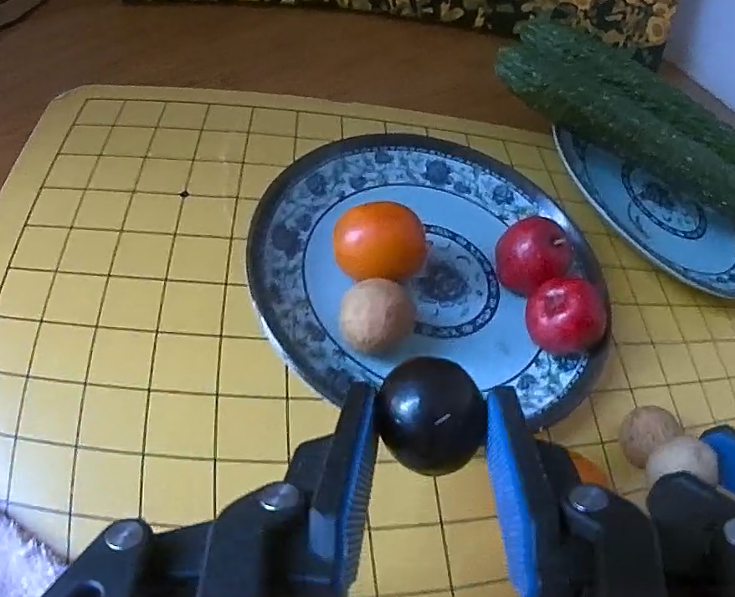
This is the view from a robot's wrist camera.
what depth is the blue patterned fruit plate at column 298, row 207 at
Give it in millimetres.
206 mm
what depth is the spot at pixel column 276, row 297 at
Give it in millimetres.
179 mm
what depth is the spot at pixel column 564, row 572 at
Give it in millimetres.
66 mm
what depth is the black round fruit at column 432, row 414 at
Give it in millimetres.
112 mm
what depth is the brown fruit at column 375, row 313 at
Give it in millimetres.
164 mm
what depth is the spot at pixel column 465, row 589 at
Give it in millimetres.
142 mm
